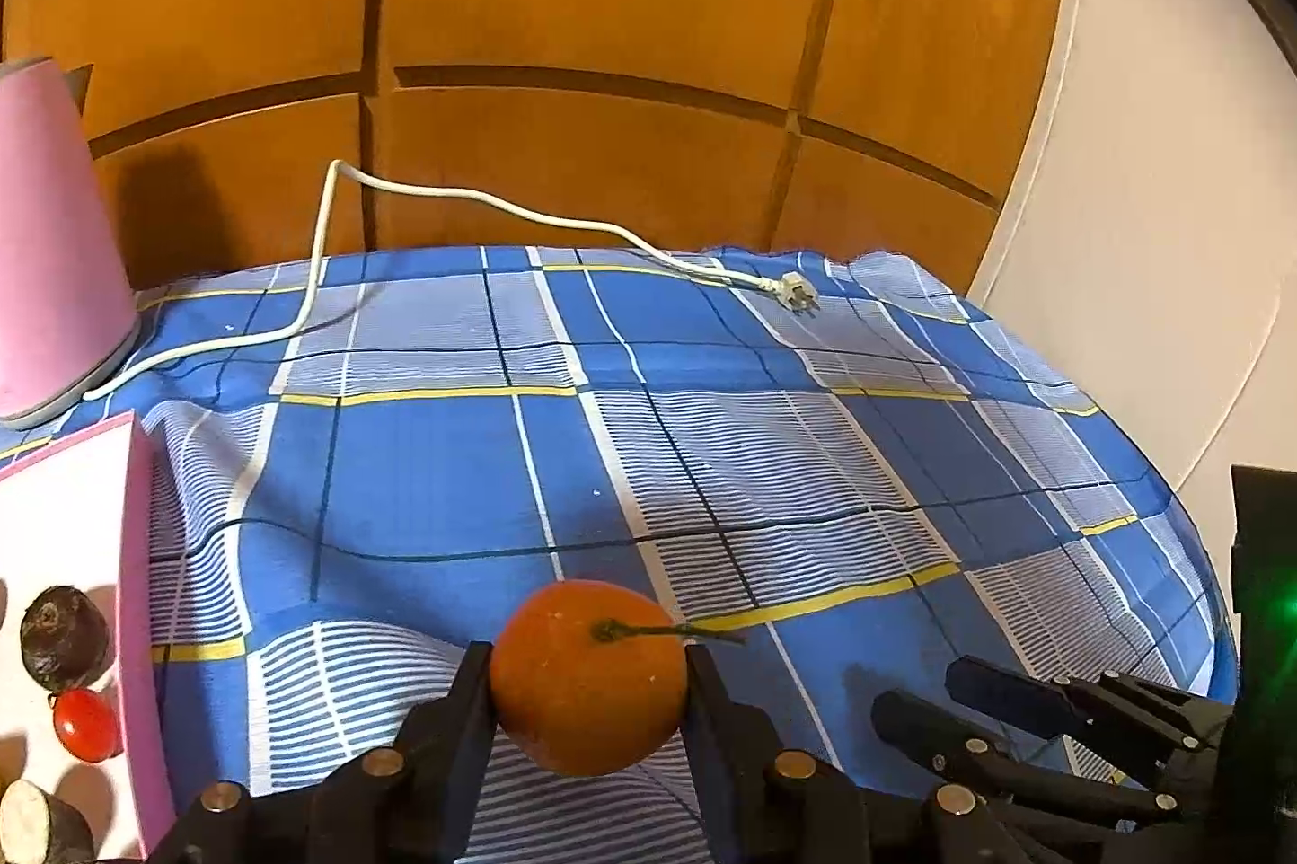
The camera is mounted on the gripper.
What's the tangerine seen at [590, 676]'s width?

3.9 cm

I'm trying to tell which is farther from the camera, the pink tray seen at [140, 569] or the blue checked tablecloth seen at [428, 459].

the blue checked tablecloth

